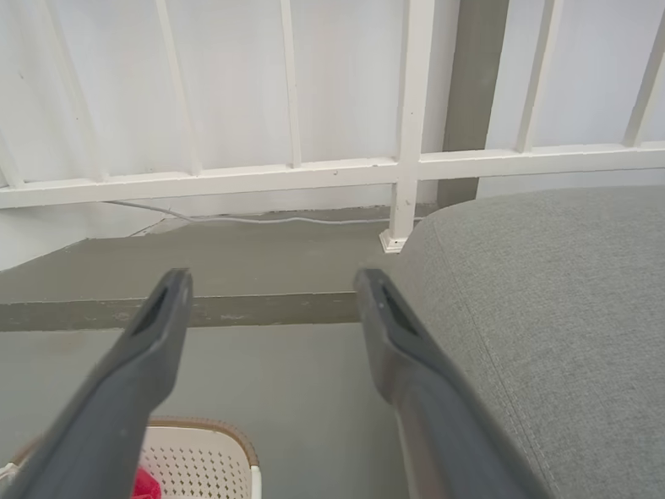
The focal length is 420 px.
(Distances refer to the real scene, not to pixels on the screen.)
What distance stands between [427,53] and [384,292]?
0.70 meters

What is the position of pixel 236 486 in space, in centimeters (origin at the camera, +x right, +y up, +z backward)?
(-11.7, -29.3, -49.7)

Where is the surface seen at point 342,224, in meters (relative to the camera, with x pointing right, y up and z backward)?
(0.022, 0.059, -0.982)

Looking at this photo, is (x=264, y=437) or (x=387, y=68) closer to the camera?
(x=264, y=437)

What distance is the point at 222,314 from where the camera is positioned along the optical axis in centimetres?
78.2

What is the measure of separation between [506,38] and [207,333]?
2.742 ft

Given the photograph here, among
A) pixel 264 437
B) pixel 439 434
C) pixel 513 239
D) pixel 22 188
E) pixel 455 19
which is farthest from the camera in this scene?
pixel 455 19

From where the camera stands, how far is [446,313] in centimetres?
38.1

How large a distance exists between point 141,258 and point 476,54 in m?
0.84

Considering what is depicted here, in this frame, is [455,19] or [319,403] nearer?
[319,403]

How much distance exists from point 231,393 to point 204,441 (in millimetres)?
192

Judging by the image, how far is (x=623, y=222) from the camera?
0.41 meters

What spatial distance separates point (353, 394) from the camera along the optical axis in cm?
67.0

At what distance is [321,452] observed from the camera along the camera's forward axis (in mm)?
587

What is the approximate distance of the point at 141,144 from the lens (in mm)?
966

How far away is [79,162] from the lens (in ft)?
2.90

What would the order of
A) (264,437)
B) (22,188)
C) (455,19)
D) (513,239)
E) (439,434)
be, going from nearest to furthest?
(439,434) < (513,239) < (264,437) < (22,188) < (455,19)

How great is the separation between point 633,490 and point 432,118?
3.034 feet

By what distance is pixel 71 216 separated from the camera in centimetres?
91.6

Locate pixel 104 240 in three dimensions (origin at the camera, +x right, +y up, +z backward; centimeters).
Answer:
(-56.3, 2.2, -95.1)

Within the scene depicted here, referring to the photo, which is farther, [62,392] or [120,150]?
[120,150]

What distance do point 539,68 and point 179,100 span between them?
2.024 feet

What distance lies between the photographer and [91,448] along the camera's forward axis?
59 millimetres
